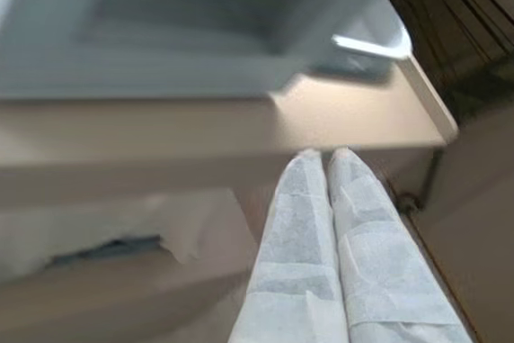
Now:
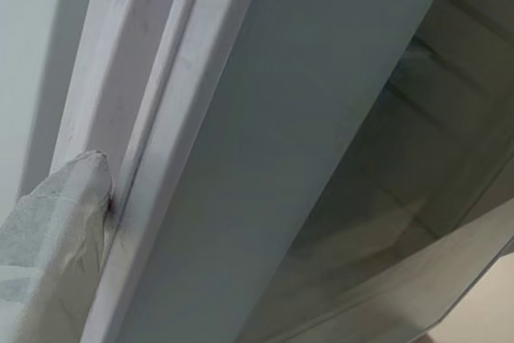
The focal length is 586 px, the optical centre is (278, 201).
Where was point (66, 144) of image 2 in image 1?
out of view
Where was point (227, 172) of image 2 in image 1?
out of view
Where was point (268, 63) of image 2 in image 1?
out of view
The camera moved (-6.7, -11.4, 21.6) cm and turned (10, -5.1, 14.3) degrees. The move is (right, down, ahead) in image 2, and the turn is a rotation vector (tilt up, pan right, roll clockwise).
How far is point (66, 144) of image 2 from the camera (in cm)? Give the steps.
In image 1: out of view, so can't triangulate
Estimated depth ≈ 18.8 cm
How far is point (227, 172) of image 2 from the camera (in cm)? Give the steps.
In image 1: out of view, so can't triangulate
Estimated depth ≈ 18.3 cm
